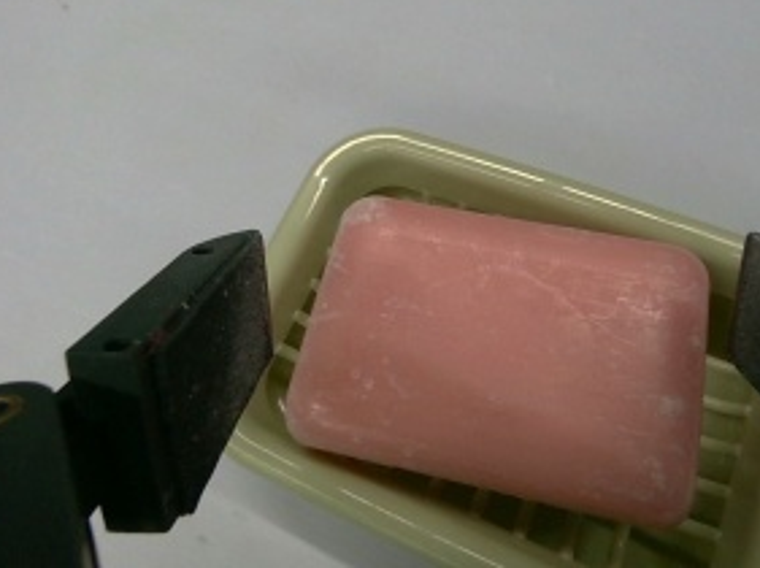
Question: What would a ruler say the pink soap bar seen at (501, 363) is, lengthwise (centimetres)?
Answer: 7

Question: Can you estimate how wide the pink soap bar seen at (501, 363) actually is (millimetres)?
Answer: 50

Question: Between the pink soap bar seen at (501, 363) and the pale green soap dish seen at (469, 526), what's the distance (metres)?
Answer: 0.03

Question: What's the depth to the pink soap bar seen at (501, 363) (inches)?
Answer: 4

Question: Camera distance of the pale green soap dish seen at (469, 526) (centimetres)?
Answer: 11

